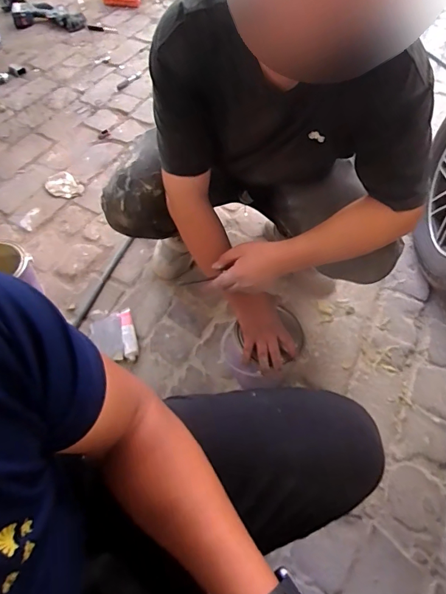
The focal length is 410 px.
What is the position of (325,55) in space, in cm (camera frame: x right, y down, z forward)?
(14.5, -34.3, 56.9)

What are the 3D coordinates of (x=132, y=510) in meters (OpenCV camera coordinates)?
(-0.096, 0.224, 0.448)

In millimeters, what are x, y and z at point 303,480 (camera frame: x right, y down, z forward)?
(89, 203, 481)

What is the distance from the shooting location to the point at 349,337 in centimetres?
111.7

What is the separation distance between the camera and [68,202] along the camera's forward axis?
1.289 metres

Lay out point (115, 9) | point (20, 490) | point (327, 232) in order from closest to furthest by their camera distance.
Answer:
point (20, 490), point (327, 232), point (115, 9)

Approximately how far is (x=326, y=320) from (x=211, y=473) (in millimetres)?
747

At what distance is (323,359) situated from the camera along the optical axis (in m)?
1.094

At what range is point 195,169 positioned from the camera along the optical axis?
76.9 cm

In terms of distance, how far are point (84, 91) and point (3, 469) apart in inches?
68.67

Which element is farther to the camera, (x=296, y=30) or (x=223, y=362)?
(x=223, y=362)

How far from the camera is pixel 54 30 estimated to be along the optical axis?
188.0 centimetres

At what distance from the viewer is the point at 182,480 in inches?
17.52

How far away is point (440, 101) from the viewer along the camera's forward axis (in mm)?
1830

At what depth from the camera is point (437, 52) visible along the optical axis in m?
2.057

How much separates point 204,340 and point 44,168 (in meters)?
0.848

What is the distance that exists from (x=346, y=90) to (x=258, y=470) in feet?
1.855

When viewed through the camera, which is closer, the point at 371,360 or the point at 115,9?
the point at 371,360

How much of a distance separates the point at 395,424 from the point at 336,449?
59.1 centimetres

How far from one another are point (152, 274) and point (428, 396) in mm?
774

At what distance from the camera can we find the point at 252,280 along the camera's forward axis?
738mm

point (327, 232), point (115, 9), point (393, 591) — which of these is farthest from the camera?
point (115, 9)
